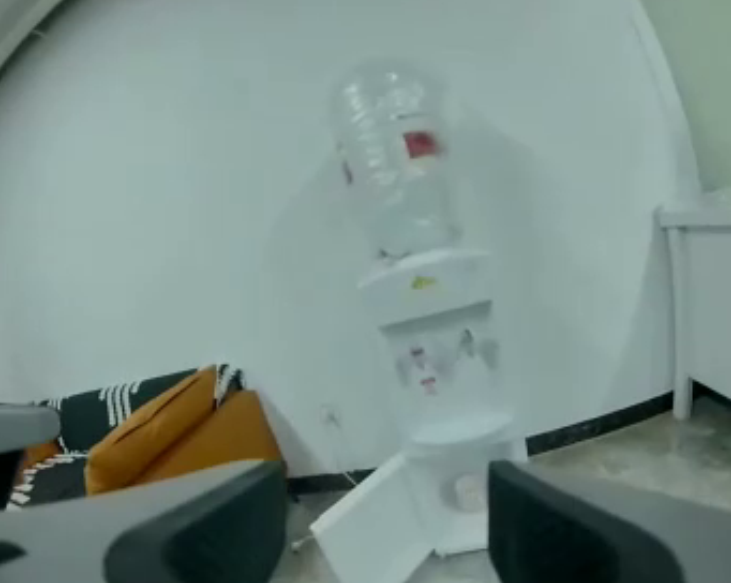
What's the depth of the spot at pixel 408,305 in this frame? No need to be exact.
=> Around 26 inches
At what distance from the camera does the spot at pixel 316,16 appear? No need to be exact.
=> Around 37 inches
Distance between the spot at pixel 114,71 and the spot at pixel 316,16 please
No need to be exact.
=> Around 38 inches
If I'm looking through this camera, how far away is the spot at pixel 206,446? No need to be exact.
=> Around 34 inches
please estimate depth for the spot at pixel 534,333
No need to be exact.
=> Around 40 inches
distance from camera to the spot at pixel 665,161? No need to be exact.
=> Around 33 inches
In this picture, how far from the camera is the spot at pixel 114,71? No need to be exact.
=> Around 43 inches
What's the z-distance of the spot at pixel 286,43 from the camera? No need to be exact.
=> Around 39 inches
